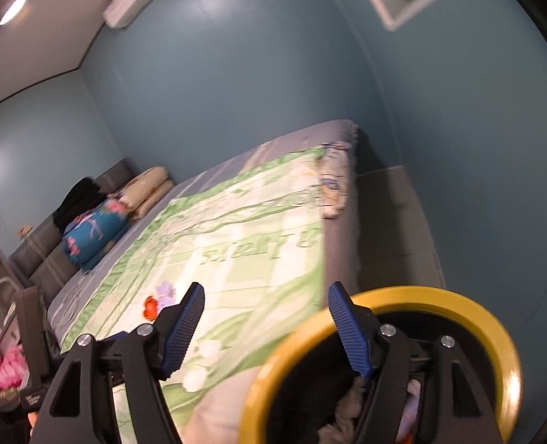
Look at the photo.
Please tell me whether the spot at (91,289) or the spot at (211,178) is farther from the camera.
(A) the spot at (211,178)
(B) the spot at (91,289)

(A)

Which object lies further away from the lens, the spot at (307,397) or the spot at (303,70)?
(A) the spot at (303,70)
(B) the spot at (307,397)

(A)

What's the z-distance of the spot at (320,39) from the camera?
(A) 0.76 m
(B) 0.54 m
(C) 1.51 m
(D) 1.07 m

(D)

Is the separation between the spot at (358,148) and the camera under 0.7 m?
(A) No
(B) Yes

(A)

The spot at (336,335) from the spot at (320,39), distance?
(A) 0.83 m
(B) 1.59 m
(C) 0.43 m

(B)

is the spot at (336,335) closer than 0.41 m to the camera
(A) No
(B) Yes

(B)

Checking: how far is the spot at (211,178) from the spot at (303,70)?
(A) 1.95 m
(B) 1.00 m

(B)

